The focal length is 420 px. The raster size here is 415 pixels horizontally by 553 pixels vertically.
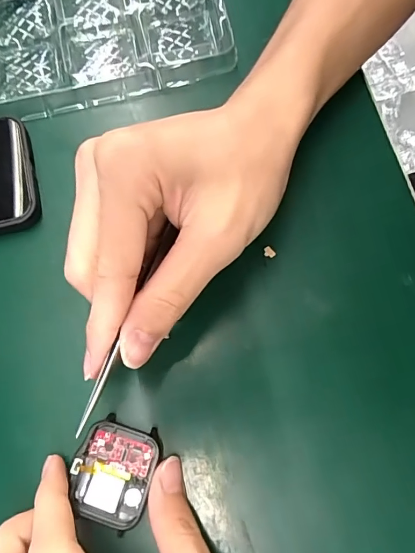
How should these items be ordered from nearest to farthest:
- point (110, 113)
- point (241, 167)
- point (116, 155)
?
1. point (116, 155)
2. point (241, 167)
3. point (110, 113)

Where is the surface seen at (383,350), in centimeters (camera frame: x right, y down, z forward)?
(9.2, 4.1, 22.5)

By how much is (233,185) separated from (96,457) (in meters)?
0.142

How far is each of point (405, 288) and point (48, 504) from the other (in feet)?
0.676

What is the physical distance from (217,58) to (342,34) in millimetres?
81

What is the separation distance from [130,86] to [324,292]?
18.1 cm

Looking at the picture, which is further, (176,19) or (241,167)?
(176,19)

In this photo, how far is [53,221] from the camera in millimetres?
245

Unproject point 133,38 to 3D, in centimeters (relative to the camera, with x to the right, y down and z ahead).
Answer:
(-5.2, -16.3, 29.6)

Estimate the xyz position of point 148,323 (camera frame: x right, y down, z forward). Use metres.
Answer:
(-0.026, 0.021, 0.176)

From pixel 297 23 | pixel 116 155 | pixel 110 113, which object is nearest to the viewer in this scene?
pixel 116 155

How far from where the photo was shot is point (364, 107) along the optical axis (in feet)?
0.884

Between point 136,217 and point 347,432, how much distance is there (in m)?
0.147

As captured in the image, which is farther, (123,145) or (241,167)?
(241,167)

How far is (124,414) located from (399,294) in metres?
0.161

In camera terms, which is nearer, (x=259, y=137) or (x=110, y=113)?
(x=259, y=137)

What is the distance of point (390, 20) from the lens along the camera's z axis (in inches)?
10.66

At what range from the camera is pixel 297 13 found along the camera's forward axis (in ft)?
0.815

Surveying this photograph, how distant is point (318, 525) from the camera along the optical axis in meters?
0.189

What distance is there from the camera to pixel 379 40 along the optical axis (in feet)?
0.883

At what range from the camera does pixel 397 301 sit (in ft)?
0.759

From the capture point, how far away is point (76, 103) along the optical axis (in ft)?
0.898

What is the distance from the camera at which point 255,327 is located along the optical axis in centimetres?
22.8
